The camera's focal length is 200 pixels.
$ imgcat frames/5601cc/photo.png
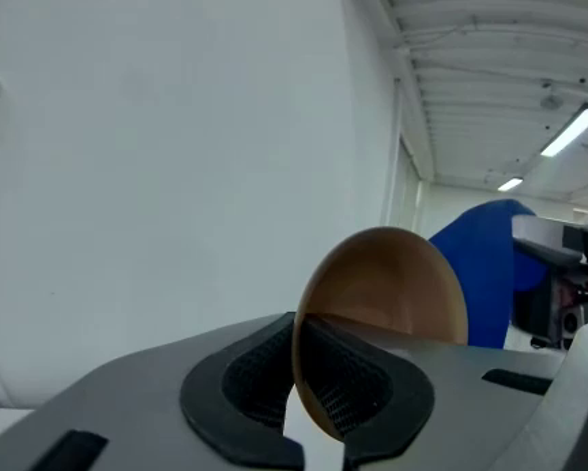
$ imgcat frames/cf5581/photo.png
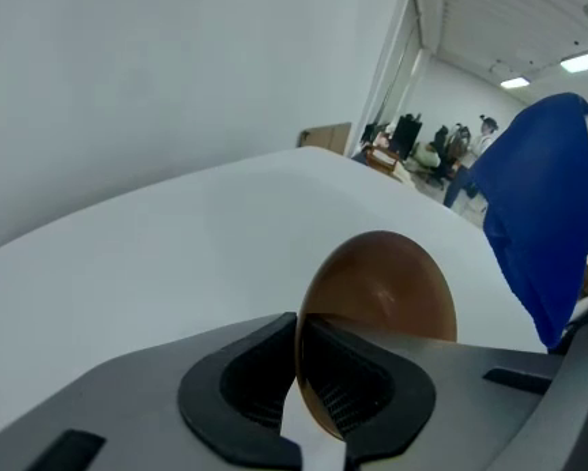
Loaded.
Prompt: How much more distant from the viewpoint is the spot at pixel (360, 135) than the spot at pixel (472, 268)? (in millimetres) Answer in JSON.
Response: {"value_mm": 1105}

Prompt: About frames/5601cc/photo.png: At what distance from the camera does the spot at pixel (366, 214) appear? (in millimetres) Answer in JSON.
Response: {"value_mm": 1269}

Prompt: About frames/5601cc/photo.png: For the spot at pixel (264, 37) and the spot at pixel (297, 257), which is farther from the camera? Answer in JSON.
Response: {"value": "spot at pixel (297, 257)"}

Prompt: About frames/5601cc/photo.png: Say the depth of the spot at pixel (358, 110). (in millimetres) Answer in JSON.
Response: {"value_mm": 921}

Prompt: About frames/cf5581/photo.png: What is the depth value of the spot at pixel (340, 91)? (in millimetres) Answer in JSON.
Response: {"value_mm": 819}

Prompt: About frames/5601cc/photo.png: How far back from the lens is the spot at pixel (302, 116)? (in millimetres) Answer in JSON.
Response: {"value_mm": 608}

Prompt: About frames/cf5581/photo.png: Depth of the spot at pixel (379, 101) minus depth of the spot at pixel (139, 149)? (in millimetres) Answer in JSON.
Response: {"value_mm": 1929}

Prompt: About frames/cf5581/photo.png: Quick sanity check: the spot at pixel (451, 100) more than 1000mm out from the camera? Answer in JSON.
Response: {"value": true}

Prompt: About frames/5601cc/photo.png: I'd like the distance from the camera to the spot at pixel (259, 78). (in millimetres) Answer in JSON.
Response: {"value_mm": 445}

